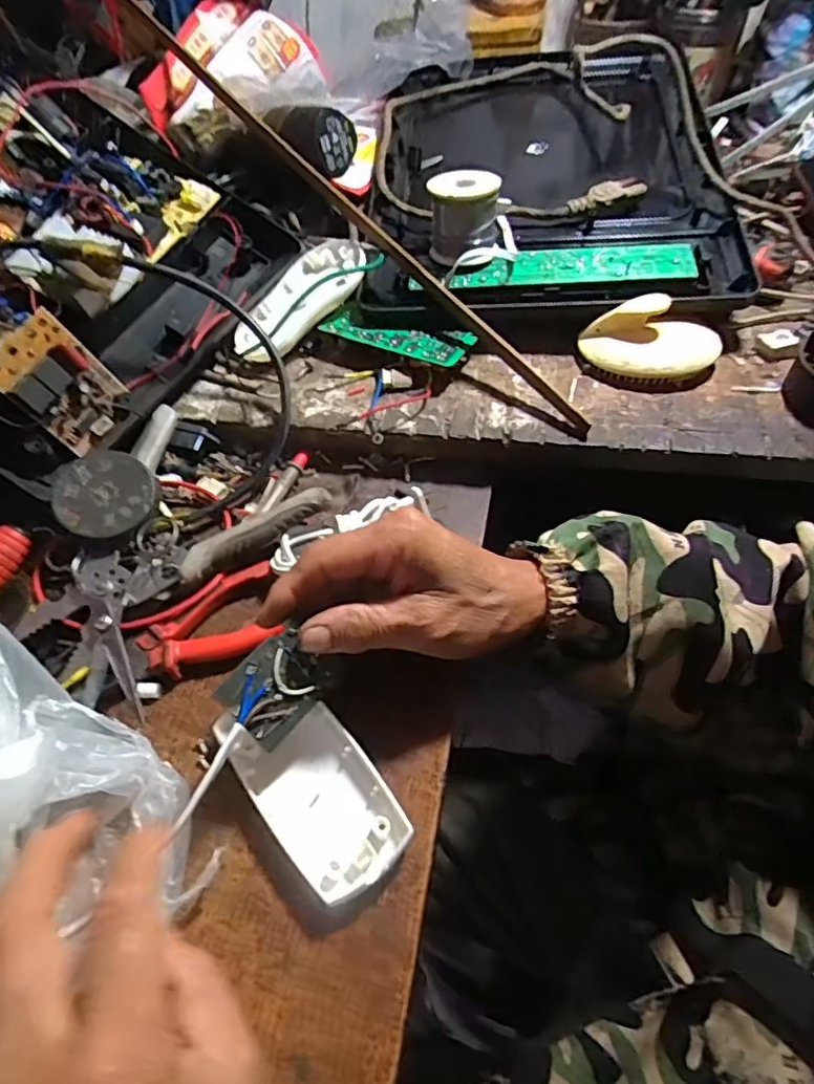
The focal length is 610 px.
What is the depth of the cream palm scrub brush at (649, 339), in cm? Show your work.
Edges: (576, 342), (722, 342)
True size parallel to the image plane: about 10.2 cm
Size in pixels = 722 - 576 = 146 px
Distance = focal length * true size / size in pixels = 610 * 10.2 / 146 = 42.6 cm
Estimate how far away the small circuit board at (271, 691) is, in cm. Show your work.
Edges: (340, 662), (259, 745)
True size parallel to the image plane: about 5.6 cm
Size in pixels = sqrt((340 - 259)^2 + (745 - 662)^2) = 116 px
Distance = focal length * true size / size in pixels = 610 * 5.6 / 116 = 29.4 cm
